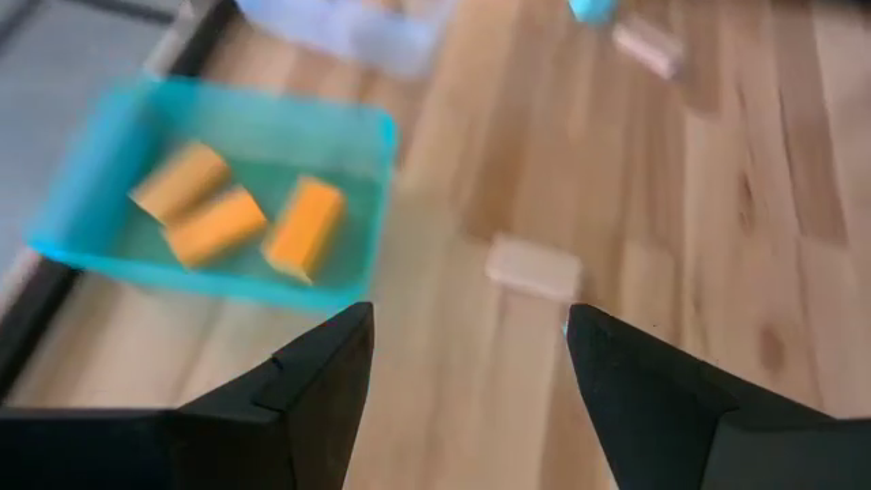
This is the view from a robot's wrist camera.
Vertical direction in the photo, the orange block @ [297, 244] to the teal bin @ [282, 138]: up.
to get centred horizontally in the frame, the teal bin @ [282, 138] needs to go right.
